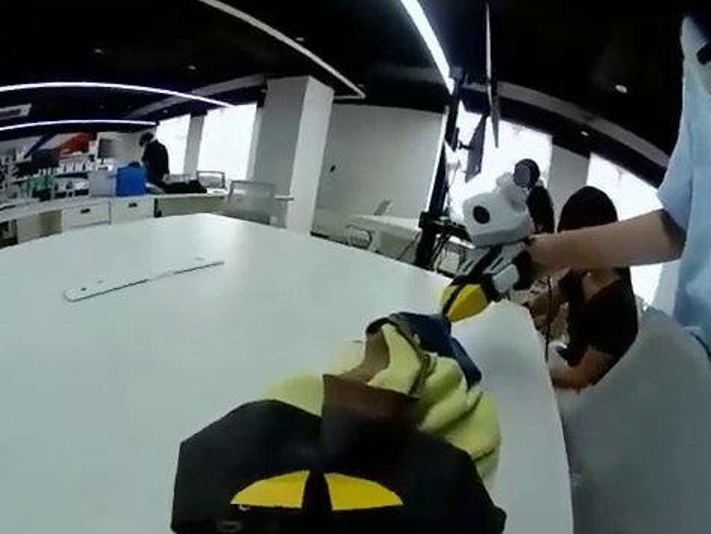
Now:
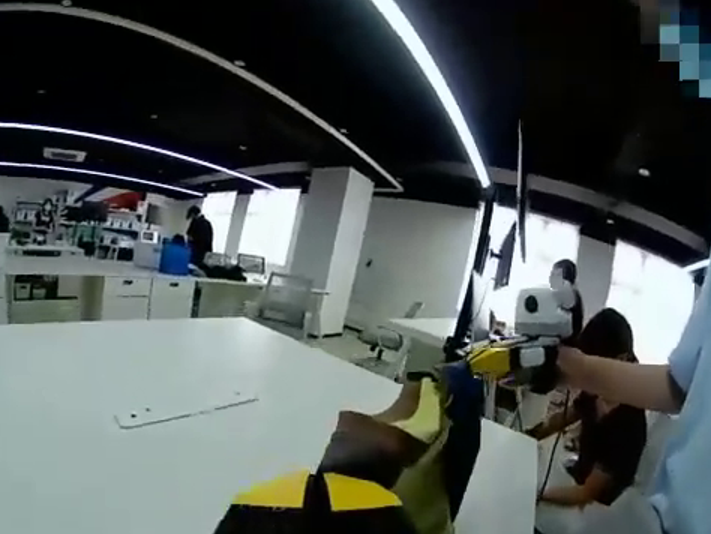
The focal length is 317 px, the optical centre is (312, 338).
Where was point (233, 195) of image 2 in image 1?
[186, 119]
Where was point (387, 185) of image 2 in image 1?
[348, 92]
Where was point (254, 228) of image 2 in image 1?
[211, 148]
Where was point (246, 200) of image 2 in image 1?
[201, 121]
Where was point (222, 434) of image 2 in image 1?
[183, 292]
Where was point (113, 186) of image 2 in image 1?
[62, 133]
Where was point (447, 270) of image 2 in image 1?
[415, 171]
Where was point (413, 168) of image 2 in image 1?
[375, 76]
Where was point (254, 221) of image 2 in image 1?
[210, 140]
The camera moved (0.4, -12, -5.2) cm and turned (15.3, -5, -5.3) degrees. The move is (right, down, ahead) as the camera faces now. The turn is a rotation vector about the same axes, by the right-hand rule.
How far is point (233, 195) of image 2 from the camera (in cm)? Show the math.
Match in image 1: (186, 119)
Lens distortion: too large to triangulate
Depth by eye ≈ 602.7 cm
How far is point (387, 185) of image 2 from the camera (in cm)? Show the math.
Match in image 1: (348, 92)
Lens distortion: too large to triangulate
Depth by eye ≈ 481.9 cm
